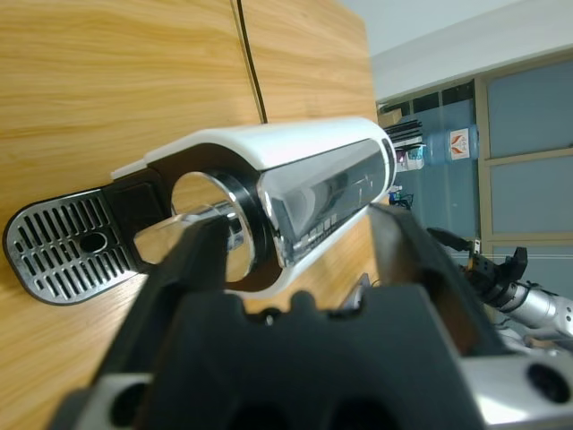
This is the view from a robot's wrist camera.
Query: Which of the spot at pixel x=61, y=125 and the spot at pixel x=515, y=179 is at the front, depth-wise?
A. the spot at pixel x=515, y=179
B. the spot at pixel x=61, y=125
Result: B
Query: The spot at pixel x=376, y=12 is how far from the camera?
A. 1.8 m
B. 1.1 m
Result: A
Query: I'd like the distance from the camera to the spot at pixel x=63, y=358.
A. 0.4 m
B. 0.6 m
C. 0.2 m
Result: C
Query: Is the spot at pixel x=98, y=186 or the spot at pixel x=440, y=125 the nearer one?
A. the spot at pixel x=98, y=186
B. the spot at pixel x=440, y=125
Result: A
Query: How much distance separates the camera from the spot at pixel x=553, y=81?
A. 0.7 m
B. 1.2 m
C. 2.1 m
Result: C
